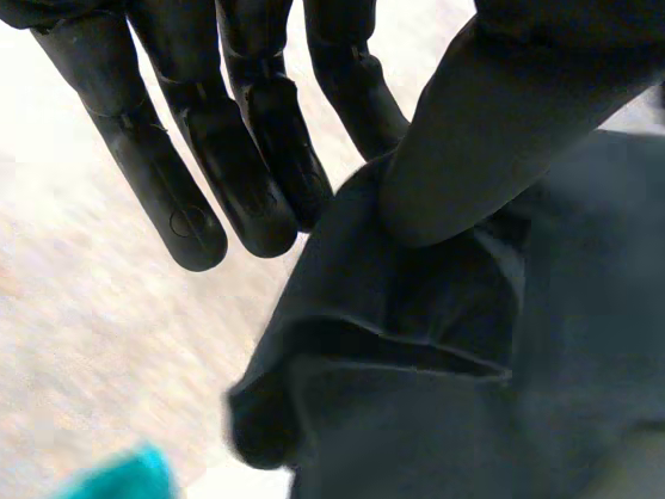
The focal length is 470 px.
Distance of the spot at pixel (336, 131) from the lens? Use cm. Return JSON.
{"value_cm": 84.7}
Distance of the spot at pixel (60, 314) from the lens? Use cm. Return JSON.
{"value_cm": 64.5}
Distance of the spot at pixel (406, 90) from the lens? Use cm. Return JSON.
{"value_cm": 91.7}
